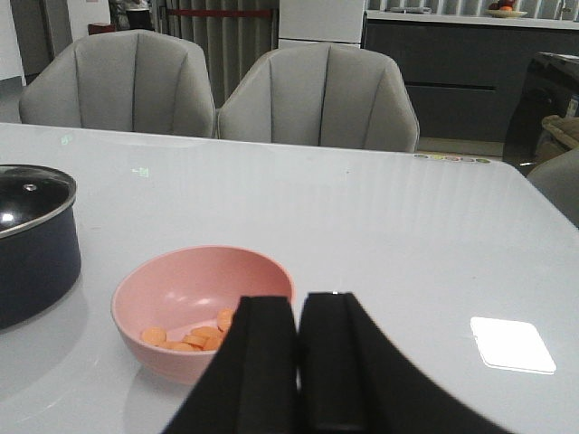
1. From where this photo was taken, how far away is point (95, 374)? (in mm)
343
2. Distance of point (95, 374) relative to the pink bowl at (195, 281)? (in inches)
4.2
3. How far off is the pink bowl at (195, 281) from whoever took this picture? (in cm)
40.4
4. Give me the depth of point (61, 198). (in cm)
45.9
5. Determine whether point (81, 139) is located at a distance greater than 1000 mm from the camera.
No
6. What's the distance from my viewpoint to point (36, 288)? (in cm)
38.7
